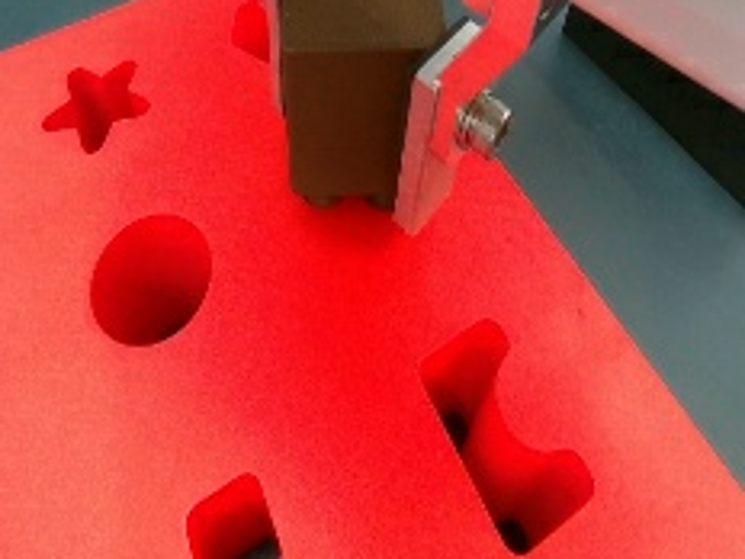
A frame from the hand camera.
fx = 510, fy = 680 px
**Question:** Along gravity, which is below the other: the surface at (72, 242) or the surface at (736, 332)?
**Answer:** surface at (736, 332)

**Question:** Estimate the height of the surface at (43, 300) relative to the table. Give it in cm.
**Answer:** 5.0

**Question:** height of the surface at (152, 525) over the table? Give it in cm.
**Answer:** 5.0

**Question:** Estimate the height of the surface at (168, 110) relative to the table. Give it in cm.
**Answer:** 5.0

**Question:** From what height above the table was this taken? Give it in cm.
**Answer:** 17.2

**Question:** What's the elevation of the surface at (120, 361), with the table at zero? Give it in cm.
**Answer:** 5.0

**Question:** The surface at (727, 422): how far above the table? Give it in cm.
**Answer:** 0.0

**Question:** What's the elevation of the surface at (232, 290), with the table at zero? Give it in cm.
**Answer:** 5.0

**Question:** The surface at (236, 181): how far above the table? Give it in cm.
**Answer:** 5.0

